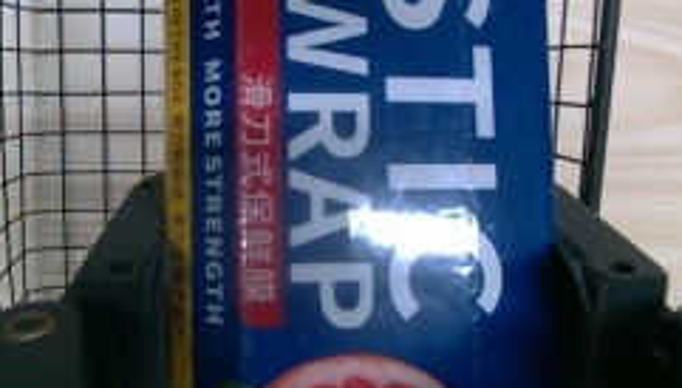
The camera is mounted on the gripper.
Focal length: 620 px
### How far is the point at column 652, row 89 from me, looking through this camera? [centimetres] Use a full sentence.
The point at column 652, row 89 appears at a camera distance of 23.4 centimetres.

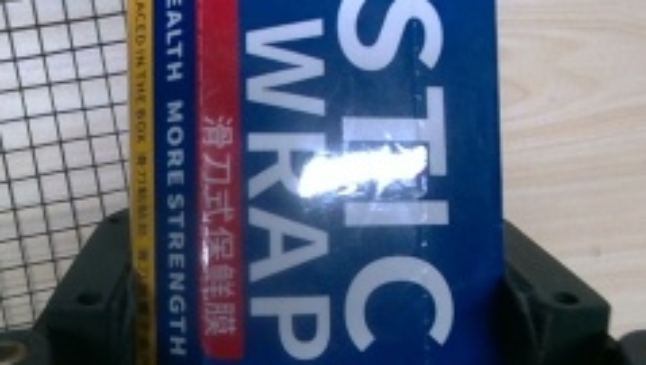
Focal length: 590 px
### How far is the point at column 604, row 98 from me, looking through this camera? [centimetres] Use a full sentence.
The point at column 604, row 98 appears at a camera distance of 32.8 centimetres.

